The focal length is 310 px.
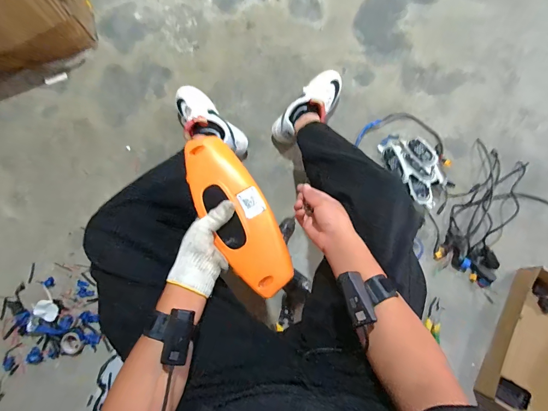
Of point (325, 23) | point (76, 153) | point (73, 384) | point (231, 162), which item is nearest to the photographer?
point (231, 162)

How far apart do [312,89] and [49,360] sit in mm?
1021

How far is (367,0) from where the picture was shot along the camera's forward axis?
1.110 meters

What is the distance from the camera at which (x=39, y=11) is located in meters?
0.886

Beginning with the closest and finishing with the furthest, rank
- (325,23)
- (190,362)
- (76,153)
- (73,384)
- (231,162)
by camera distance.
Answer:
(190,362)
(231,162)
(73,384)
(76,153)
(325,23)

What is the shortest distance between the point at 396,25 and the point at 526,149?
23.39 inches

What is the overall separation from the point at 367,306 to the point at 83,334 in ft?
2.547

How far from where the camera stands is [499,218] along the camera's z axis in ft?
2.985

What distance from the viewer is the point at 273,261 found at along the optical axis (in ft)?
1.686

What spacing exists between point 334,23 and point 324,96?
36.9 cm

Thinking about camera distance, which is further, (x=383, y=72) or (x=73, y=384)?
(x=383, y=72)

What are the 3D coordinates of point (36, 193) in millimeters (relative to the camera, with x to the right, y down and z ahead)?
(-730, -38, 953)

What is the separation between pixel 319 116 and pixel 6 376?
1067mm

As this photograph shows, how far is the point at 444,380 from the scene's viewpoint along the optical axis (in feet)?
1.199

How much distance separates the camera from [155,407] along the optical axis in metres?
0.404

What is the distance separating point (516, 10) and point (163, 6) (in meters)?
1.295

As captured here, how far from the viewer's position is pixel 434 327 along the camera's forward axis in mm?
827

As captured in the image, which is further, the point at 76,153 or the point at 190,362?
the point at 76,153

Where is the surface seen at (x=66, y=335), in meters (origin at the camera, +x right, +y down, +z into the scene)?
(-0.544, 0.341, 0.811)

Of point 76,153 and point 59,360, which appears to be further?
point 76,153

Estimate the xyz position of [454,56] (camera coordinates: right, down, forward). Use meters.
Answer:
(0.617, -0.510, 1.059)

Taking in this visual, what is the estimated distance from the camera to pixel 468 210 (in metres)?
0.916

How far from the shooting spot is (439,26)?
1.083m
